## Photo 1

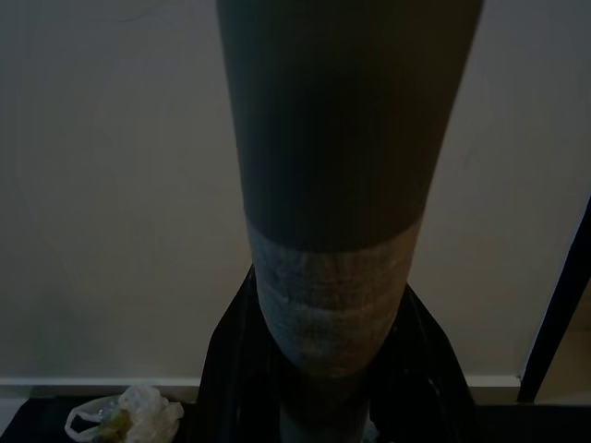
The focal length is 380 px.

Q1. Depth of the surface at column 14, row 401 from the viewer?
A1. About 852 mm.

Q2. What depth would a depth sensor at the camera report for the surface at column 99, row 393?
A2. About 809 mm.

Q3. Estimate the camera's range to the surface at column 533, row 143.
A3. About 379 mm.

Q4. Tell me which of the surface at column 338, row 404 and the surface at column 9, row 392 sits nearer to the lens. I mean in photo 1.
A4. The surface at column 338, row 404.

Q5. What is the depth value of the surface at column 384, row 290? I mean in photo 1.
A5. About 58 mm.

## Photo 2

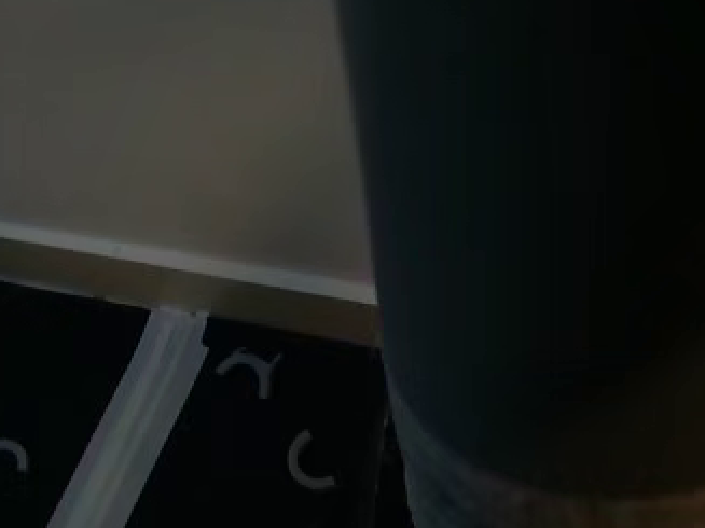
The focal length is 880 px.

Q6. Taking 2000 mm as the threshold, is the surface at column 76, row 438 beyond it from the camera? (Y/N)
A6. N.

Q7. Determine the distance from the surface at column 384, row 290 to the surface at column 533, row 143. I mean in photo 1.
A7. About 400 mm.

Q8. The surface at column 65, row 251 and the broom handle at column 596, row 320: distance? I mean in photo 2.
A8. About 906 mm.

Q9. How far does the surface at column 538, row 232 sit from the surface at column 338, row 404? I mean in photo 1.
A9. About 471 mm.

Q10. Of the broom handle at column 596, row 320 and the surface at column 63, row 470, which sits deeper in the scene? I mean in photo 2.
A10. The surface at column 63, row 470.

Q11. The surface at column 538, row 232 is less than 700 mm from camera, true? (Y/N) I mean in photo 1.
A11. Y.

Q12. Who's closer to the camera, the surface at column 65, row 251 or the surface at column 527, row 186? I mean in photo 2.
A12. The surface at column 527, row 186.

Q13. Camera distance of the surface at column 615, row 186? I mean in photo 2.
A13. About 77 mm.

